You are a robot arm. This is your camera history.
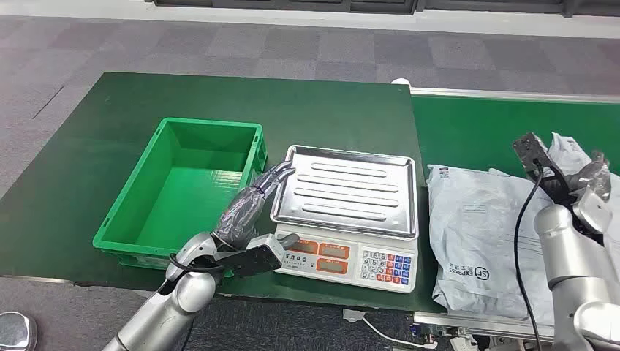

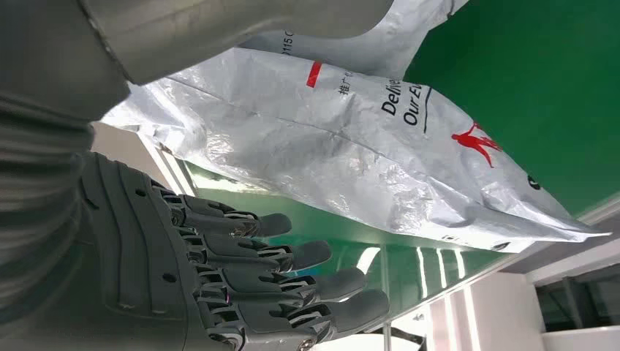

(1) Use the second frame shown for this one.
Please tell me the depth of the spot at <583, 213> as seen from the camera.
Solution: ~61.7 cm
